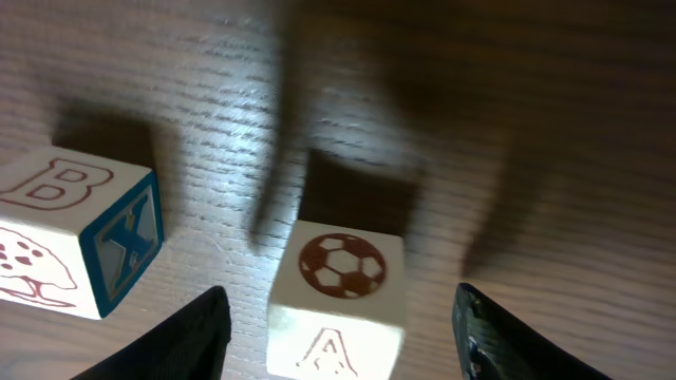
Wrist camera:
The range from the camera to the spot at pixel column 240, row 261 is 10.9cm.
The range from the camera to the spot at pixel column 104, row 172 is 8.7cm.
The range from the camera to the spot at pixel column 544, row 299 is 10.3cm.
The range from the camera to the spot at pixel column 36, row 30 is 7.7cm.
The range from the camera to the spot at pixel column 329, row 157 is 8.6cm.
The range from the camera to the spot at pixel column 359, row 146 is 8.4cm.
